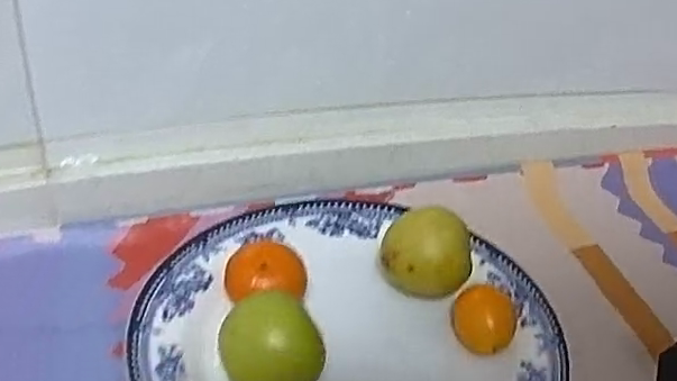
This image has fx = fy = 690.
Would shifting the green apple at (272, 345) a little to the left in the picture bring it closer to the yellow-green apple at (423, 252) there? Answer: No.
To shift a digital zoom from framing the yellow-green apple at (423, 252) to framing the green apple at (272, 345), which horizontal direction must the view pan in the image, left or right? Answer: Left.
